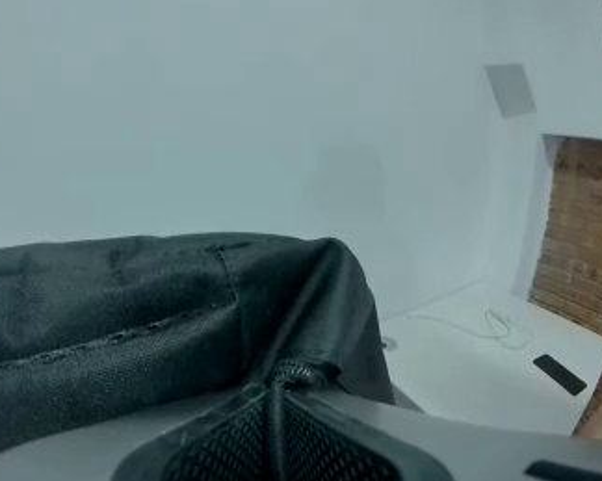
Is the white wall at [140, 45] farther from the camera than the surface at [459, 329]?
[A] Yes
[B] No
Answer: [B]
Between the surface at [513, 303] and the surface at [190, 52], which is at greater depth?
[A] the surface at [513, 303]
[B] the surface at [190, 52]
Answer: [A]
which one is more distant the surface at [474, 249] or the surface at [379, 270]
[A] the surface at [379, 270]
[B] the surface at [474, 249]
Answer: [B]
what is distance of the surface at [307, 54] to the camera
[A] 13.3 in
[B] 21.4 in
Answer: [B]
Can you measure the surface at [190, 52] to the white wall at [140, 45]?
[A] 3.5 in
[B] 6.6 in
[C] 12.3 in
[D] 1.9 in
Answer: [A]
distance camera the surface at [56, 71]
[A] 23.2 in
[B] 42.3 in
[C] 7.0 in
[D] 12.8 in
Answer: [D]
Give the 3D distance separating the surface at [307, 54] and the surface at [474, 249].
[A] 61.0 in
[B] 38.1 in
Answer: [B]
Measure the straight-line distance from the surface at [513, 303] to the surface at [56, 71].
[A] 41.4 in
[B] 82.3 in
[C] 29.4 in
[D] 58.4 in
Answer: [D]
